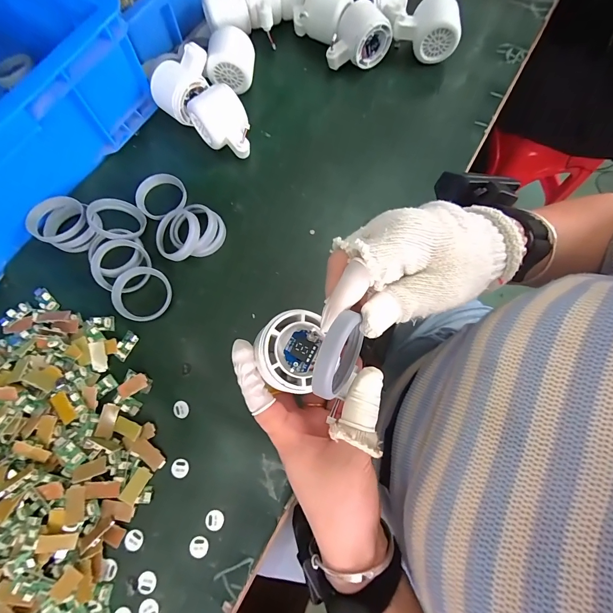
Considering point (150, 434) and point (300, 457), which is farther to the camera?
point (150, 434)

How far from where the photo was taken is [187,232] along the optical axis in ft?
1.244

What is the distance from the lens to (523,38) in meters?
0.482

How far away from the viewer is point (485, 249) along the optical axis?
0.215 m

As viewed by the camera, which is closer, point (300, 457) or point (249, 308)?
point (300, 457)

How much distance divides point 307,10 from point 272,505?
59.0cm

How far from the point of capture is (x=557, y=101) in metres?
0.755

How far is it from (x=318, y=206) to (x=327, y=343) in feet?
0.830

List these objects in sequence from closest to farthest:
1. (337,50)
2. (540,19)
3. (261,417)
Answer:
1. (261,417)
2. (337,50)
3. (540,19)

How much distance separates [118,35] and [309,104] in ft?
0.747

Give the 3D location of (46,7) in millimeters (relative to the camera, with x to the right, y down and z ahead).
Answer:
(-303, -347, 386)

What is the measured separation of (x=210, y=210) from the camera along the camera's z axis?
0.391 meters

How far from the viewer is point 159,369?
344 millimetres

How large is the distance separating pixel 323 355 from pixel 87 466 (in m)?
0.277

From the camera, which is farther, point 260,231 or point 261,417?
point 260,231

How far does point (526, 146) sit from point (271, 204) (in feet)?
2.590

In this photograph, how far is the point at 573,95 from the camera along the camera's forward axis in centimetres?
73.6

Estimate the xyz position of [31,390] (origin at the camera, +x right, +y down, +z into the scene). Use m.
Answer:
(-0.275, 0.084, 0.333)

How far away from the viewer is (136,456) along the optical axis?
32.5cm

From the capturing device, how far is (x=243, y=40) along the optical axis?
1.390 ft

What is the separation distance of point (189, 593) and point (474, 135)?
0.594 meters

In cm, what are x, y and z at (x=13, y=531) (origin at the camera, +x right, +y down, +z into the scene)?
(-26.2, 20.1, 29.7)

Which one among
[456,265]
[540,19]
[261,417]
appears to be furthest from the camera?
[540,19]
